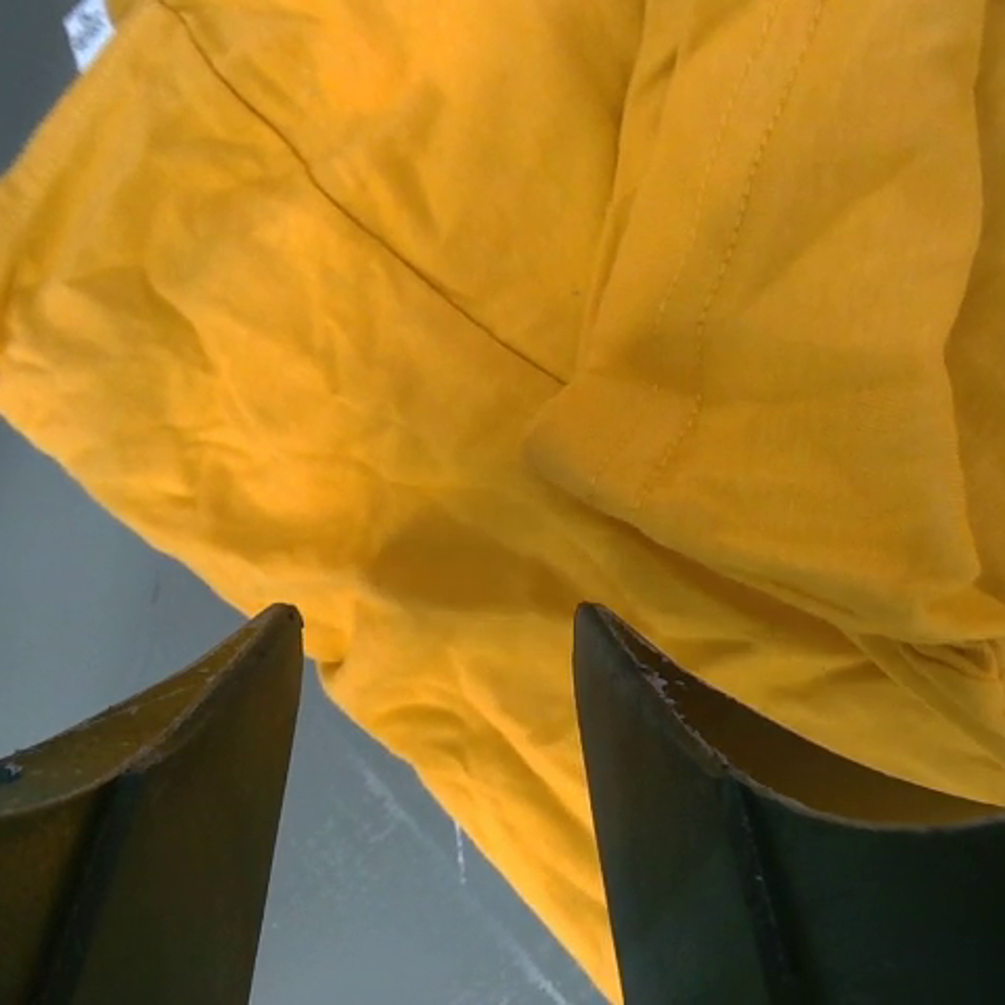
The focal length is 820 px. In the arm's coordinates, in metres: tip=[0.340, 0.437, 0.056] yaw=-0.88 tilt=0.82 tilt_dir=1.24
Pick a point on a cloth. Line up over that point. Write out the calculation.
Cloth: pixel (453, 323)
Going straight down, the gripper lands at: (483, 593)
Gap right in the image ≈ -0.004 m
Gap up in the image ≈ 0.053 m
Image right, in the arm's axes = (cos(yaw), sin(yaw)) = (cos(-0.88), sin(-0.88)) = (0.637, -0.771)
Image up, in the arm's axes = (-sin(yaw), cos(yaw)) = (0.771, 0.637)
Move = gap right × image right + gap up × image up = -0.004 × (0.637, -0.771) + 0.053 × (0.771, 0.637) = (0.038, 0.037) m
Goal = tip + move = (0.340, 0.437) + (0.038, 0.037) = (0.378, 0.474) m
Length of the move = √(0.038² + 0.037²) = 0.053 m
Lined up to begin with (within 0.02 m)? 0.053 ≥ 0.02, so no
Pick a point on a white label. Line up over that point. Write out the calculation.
White label: pixel (91, 30)
Going straight down, the gripper lands at: (483, 593)
Gap right in the image ≈ -0.092 m
Gap up in the image ≈ 0.116 m
Image right, in the arm's axes = (cos(yaw), sin(yaw)) = (cos(-0.88), sin(-0.88)) = (0.637, -0.771)
Image up, in the arm's axes = (-sin(yaw), cos(yaw)) = (0.771, 0.637)
Move = gap right × image right + gap up × image up = -0.092 × (0.637, -0.771) + 0.116 × (0.771, 0.637) = (0.031, 0.145) m
Goal = tip + move = (0.340, 0.437) + (0.031, 0.145) = (0.371, 0.582) m
Length of the move = √(0.031² + 0.145²) = 0.148 m
Lined up to begin with (within 0.02 m)? 0.148 ≥ 0.02, so no
